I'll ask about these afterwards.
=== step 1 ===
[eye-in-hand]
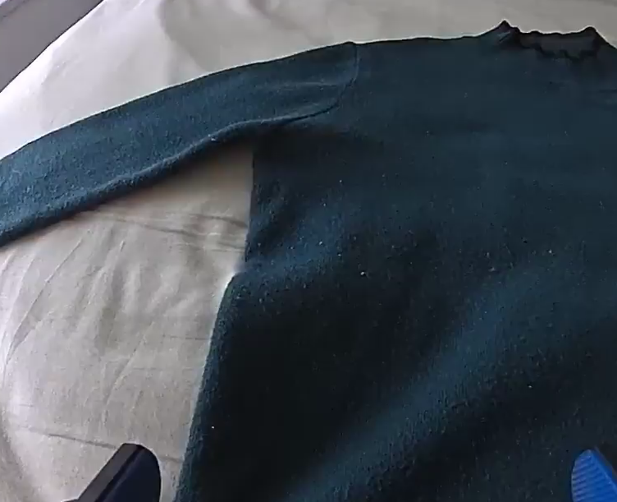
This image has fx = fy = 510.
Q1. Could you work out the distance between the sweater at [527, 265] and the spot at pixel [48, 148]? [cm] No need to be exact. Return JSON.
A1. {"value_cm": 36}

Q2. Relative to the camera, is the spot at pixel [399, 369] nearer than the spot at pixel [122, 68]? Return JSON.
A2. {"value": true}

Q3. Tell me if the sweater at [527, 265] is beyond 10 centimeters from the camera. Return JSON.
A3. {"value": true}

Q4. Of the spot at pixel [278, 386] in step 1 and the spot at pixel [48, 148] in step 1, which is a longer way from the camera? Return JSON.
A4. {"value": "spot at pixel [48, 148] in step 1"}

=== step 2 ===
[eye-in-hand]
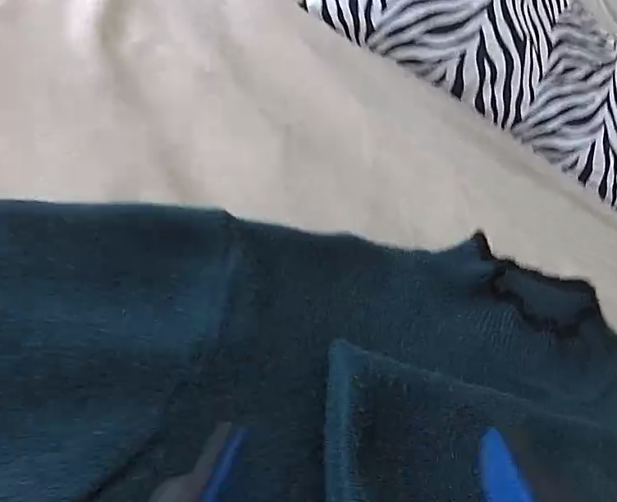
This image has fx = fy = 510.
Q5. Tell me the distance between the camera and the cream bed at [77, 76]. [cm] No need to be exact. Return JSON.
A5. {"value_cm": 26}

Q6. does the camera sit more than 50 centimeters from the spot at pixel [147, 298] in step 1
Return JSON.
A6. {"value": false}

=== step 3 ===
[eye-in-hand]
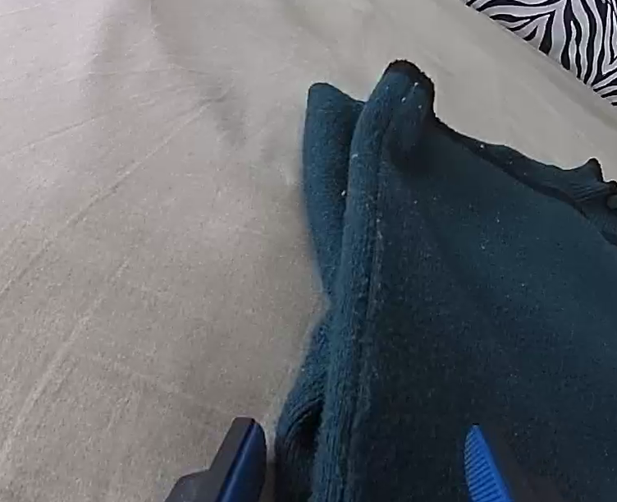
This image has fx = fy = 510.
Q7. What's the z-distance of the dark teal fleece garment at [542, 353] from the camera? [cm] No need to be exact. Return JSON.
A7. {"value_cm": 16}

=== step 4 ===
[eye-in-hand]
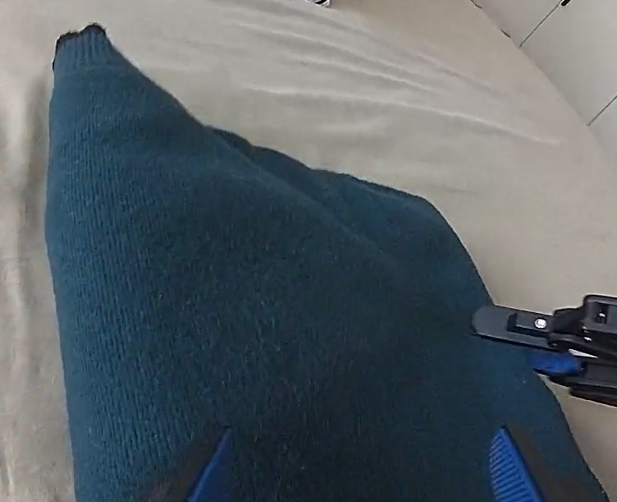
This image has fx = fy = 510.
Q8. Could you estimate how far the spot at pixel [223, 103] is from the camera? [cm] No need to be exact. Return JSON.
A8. {"value_cm": 37}

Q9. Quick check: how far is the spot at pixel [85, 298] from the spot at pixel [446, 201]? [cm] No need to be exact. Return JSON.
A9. {"value_cm": 34}

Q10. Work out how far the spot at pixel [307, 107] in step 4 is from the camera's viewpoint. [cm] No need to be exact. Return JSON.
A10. {"value_cm": 43}

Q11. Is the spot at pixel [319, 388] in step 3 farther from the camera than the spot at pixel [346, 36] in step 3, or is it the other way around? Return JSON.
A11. {"value": "spot at pixel [346, 36] in step 3"}

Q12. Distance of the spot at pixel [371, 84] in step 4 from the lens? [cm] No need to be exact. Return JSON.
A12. {"value_cm": 53}

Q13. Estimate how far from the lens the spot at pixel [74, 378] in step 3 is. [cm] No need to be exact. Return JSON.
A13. {"value_cm": 12}

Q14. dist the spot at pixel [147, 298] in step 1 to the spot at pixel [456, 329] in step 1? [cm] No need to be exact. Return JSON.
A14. {"value_cm": 16}

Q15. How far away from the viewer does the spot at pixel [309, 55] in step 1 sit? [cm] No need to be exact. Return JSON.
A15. {"value_cm": 41}

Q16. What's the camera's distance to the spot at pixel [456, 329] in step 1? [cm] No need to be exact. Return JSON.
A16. {"value_cm": 22}

